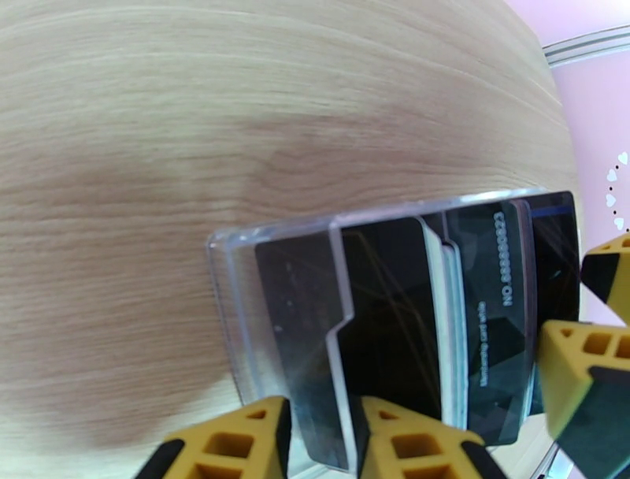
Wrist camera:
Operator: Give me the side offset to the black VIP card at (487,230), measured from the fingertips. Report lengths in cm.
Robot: right by 4.4 cm
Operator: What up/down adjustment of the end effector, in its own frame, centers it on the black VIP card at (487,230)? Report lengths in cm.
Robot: up by 5.0 cm
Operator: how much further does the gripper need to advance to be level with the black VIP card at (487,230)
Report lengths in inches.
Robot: about 0.7 in
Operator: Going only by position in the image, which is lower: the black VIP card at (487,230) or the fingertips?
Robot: the fingertips
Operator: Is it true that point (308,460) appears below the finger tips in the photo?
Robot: yes
